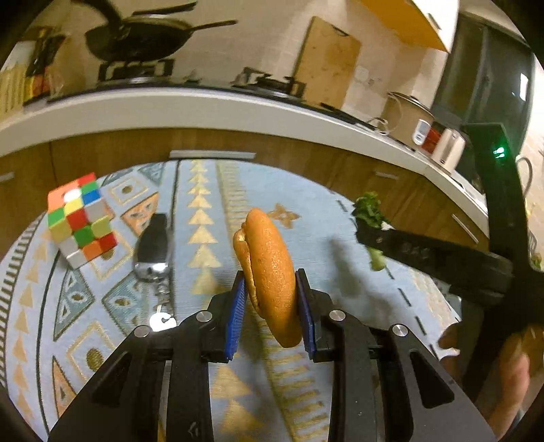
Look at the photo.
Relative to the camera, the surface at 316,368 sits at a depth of 12.6 cm.
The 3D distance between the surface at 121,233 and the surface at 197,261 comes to 8.7 cm.
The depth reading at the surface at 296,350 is 13.5 cm.
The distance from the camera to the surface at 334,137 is 37.8 cm.
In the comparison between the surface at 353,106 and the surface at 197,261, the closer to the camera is the surface at 197,261.
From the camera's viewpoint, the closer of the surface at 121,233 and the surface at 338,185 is the surface at 121,233.
